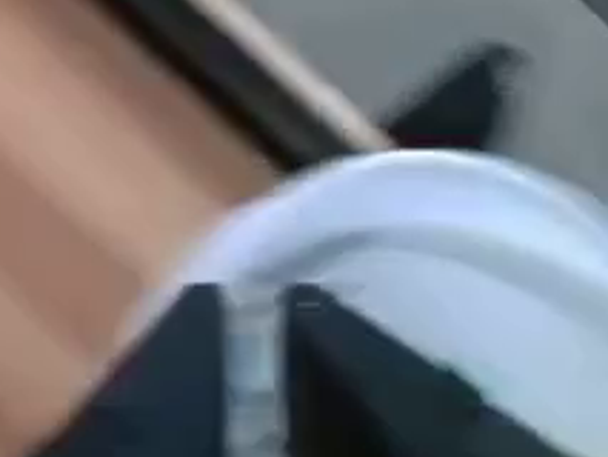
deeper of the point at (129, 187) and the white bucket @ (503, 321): the point at (129, 187)
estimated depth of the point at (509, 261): 23.5 cm
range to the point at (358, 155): 33.3 cm
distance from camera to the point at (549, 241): 23.3 cm
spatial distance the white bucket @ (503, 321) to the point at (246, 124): 12.7 cm
